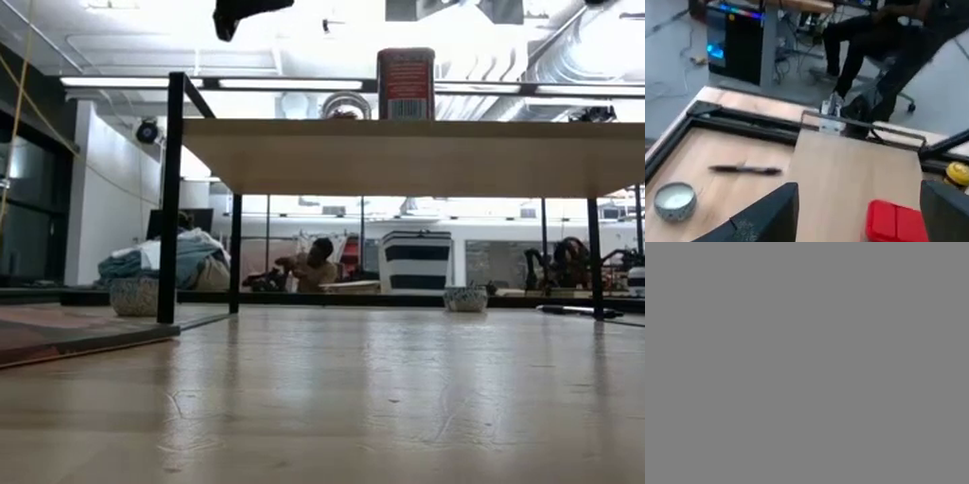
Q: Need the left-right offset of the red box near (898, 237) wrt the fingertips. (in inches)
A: right 1.8 inches
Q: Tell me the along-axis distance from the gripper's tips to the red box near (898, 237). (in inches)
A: 4.8 inches
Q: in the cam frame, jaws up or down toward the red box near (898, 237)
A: down
